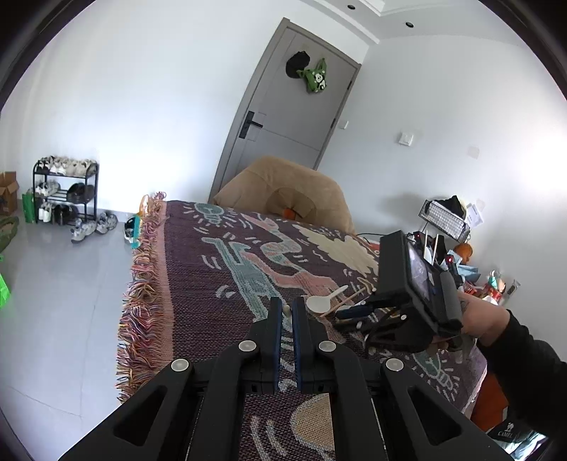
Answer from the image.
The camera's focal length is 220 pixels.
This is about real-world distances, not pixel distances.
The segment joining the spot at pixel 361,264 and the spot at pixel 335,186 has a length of 447 millimeters.
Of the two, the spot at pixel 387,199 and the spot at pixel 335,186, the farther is the spot at pixel 387,199.
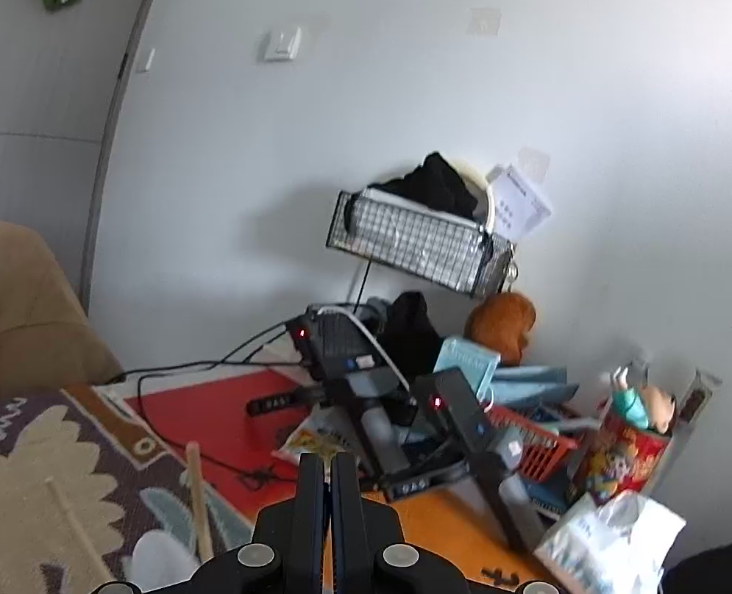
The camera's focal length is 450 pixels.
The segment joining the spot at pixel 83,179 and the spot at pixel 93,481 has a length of 1472 millimeters.
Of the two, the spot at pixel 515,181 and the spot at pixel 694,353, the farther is the spot at pixel 515,181.
